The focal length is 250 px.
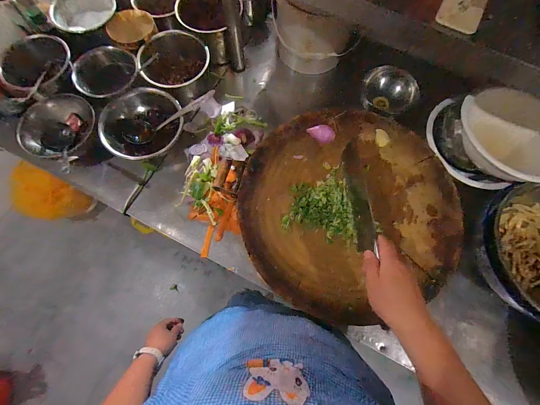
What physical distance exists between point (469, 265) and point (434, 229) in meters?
0.138

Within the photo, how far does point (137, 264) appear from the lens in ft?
4.301

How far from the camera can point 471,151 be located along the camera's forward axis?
0.530m

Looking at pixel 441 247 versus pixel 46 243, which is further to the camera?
pixel 46 243

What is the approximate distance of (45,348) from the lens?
116.0 cm

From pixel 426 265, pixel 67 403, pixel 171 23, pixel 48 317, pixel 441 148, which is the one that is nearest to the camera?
pixel 426 265

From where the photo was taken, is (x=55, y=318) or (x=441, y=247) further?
(x=55, y=318)

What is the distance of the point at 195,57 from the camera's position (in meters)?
0.685

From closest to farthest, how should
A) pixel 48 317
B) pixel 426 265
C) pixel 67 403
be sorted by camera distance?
pixel 426 265 < pixel 67 403 < pixel 48 317

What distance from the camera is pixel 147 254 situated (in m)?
1.326

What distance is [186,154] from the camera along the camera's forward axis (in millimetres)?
642

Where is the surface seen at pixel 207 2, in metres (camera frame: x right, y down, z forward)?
(-0.173, -0.551, 0.690)

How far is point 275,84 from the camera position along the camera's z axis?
786 mm

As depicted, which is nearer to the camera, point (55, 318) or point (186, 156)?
point (186, 156)

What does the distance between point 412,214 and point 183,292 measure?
112.0cm

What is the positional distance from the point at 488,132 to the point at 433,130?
0.515 feet

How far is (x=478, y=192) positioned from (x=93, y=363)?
1.616m

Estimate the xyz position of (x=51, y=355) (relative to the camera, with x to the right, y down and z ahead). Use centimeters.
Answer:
(-101.4, 71.1, 116.2)

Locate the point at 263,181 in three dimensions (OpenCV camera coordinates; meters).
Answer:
(-0.014, -0.046, 0.543)

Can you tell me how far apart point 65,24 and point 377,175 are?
2.896 feet

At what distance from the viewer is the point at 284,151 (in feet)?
1.851

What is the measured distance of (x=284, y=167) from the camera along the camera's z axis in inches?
21.73

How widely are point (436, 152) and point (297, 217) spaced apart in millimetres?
361
